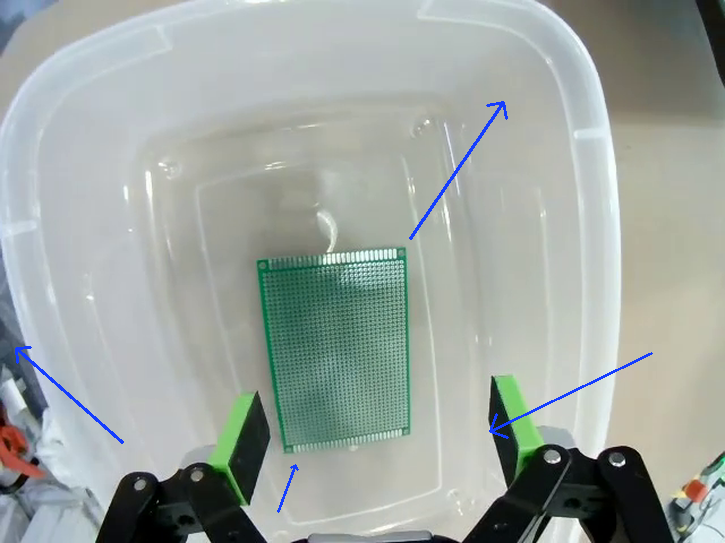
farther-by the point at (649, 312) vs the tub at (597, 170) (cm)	15.2
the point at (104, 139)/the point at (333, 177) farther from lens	point at (333, 177)
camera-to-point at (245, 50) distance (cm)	13.0
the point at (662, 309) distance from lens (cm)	28.7
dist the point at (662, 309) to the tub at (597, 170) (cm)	24.0
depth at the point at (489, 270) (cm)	23.8
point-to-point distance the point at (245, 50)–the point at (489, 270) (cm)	17.9
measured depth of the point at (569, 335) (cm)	16.9
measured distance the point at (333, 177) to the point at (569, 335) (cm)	14.1
